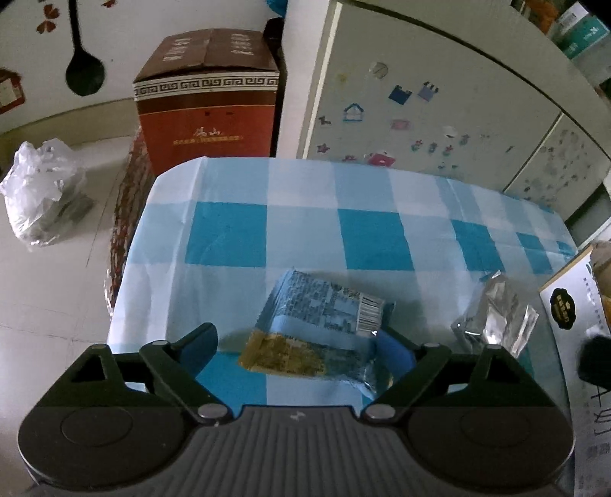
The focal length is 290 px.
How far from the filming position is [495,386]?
0.191ft

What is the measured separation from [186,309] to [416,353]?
0.422 ft

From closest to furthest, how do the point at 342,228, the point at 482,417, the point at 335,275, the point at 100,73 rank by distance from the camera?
the point at 482,417
the point at 335,275
the point at 342,228
the point at 100,73

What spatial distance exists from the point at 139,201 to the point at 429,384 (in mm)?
582

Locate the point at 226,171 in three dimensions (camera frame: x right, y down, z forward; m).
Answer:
(-0.059, -0.076, 0.222)

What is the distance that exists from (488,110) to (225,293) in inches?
10.82

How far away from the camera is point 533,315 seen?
0.161 metres

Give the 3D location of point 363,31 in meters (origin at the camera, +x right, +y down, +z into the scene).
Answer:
(0.045, -0.159, 0.143)

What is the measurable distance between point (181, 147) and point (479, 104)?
1.333 ft

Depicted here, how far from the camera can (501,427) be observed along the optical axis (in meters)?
0.045

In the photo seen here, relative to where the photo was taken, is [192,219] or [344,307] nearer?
[344,307]

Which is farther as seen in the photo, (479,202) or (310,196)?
(479,202)

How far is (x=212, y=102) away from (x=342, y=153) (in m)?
0.227

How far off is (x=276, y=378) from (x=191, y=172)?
0.572 ft

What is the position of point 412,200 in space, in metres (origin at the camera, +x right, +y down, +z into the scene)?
(0.103, -0.057, 0.237)

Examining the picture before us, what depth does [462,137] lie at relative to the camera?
0.222 metres

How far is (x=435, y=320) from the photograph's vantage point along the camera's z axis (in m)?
0.180

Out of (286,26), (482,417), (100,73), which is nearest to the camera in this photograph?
(482,417)

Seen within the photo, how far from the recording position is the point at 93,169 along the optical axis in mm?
561

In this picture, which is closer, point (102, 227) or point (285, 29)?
point (285, 29)

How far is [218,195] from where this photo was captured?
0.209 meters

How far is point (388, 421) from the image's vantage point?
5.7cm

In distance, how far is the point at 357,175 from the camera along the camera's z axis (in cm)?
24.0
